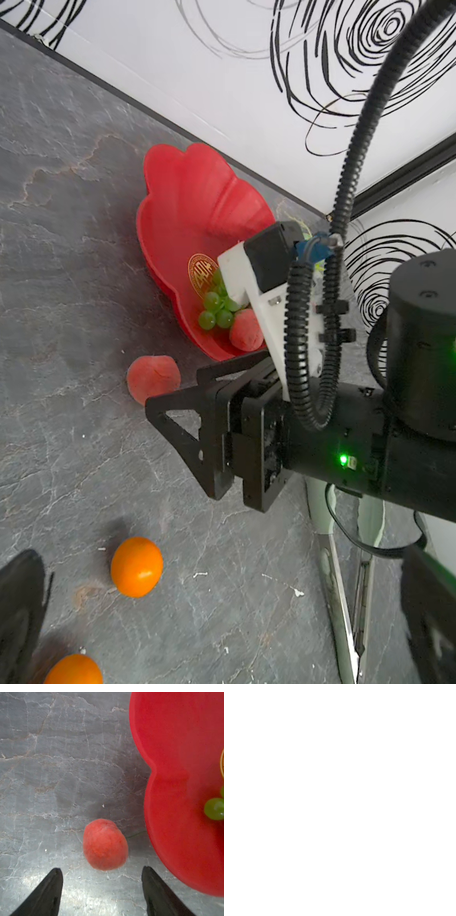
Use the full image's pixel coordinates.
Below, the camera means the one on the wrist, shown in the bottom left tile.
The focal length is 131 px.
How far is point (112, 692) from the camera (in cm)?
14.2
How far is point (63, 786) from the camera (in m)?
0.140
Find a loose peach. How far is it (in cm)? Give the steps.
Location: (105, 844)
Opposite edges: (83, 852), (124, 837)
Apparent size = √((124 − 83)² + (852 − 837)²) = 44 px
Real size ≈ 3.4 cm
Distance from the camera = focal length × real size ÷ apparent size = 131 × 3.4 ÷ 44 = 10.1 cm
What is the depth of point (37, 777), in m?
0.142
